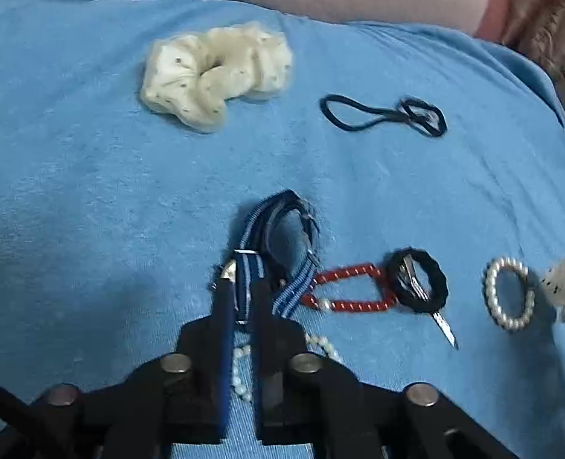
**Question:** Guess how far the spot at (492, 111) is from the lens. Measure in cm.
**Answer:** 41.5 centimeters.

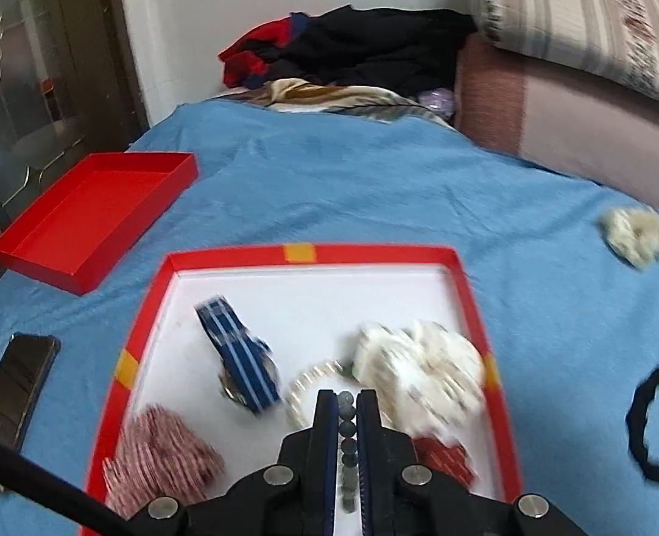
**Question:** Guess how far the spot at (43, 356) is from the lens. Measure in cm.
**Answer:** 25.9 centimeters.

